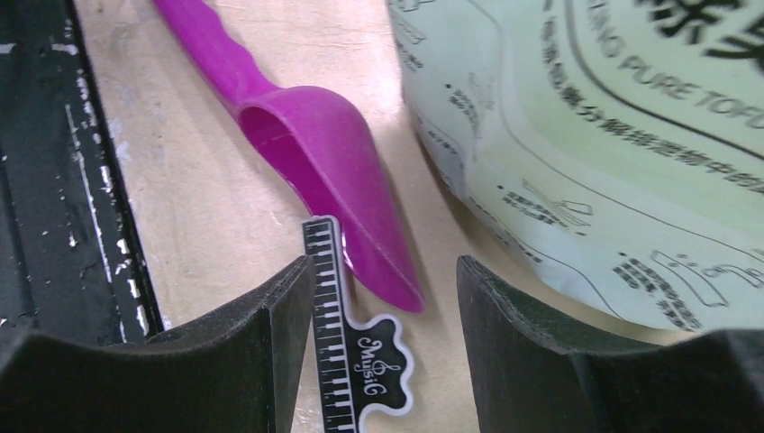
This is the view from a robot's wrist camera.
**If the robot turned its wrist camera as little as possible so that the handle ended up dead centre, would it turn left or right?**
left

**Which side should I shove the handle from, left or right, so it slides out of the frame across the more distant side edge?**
left

